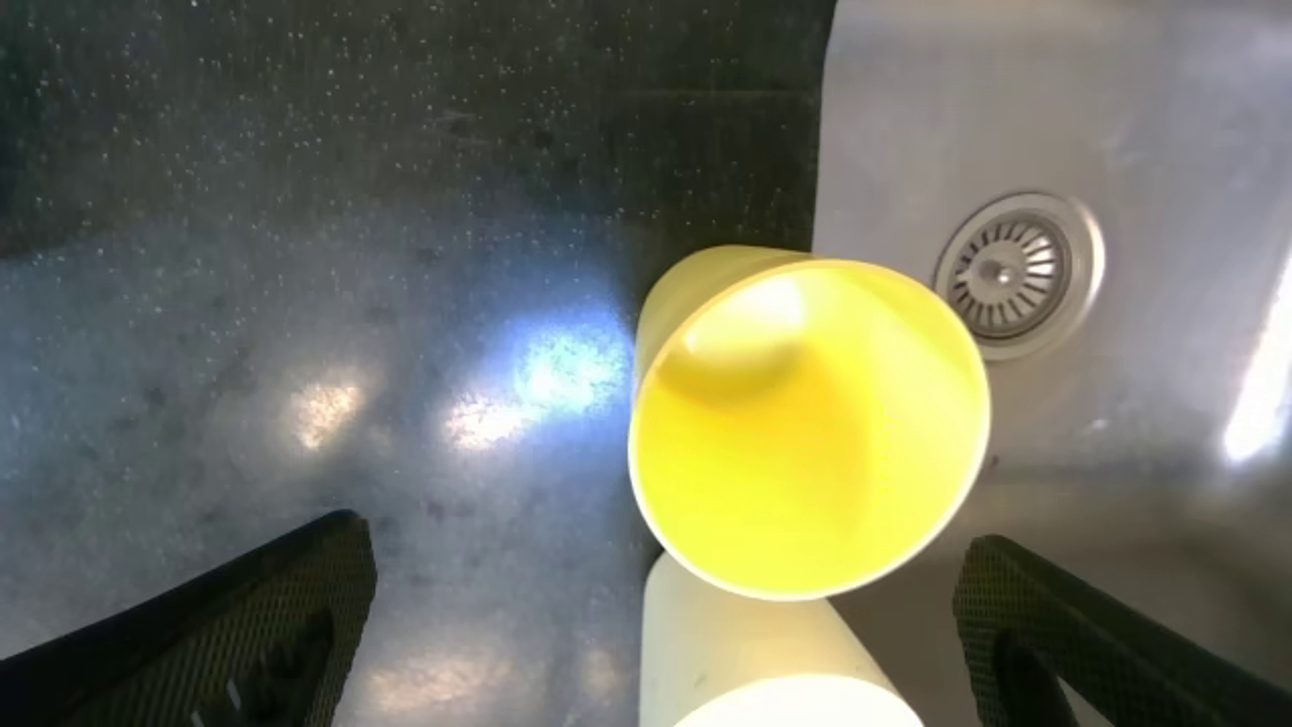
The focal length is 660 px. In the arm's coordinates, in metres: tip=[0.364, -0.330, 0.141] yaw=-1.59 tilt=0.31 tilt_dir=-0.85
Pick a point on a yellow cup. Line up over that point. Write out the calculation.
Yellow cup: at (810, 423)
Going straight down, the gripper lands at: (570, 381)
Error right in the picture: about 0.068 m
Error up in the picture: about -0.007 m
Picture right, in the arm's axes = (cos(yaw), sin(yaw)) = (cos(-1.59), sin(-1.59)) = (-0.019, -1.000)
Picture up, in the arm's axes = (-sin(yaw), cos(yaw)) = (1.000, -0.019)
Move = error right * picture right + error up * picture up = 0.068 * (-0.019, -1.000) + (-0.007) * (1.000, -0.019) = (-0.008, -0.068) m
New position = tip + move = (0.364, -0.330) + (-0.008, -0.068) = (0.356, -0.398) m
Distance to move = sqrt((-0.008)^2 + (-0.068)^2) = 0.068 m
Lined up before moving (within 0.02 m)? 0.068 >= 0.02, so no
